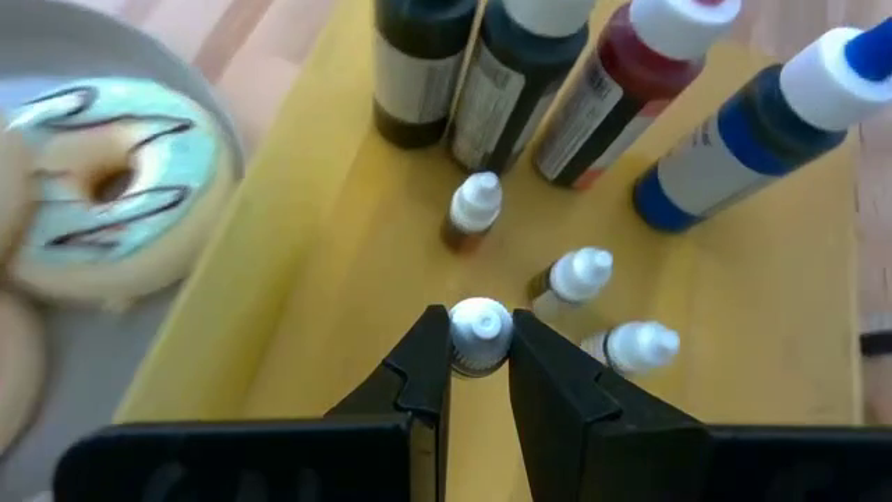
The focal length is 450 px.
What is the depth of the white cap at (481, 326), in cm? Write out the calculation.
Real size ≈ 1.7 cm
Endpoints: (479, 297), (485, 375)
Apparent size = √((485 - 479)² + (375 - 297)²) = 78 px
Depth = focal length · real size / apparent size = 450 · 1.7 / 78 = 9.8 cm
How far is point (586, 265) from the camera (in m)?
0.15
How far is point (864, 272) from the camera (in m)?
0.23
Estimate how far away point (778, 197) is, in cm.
23.3
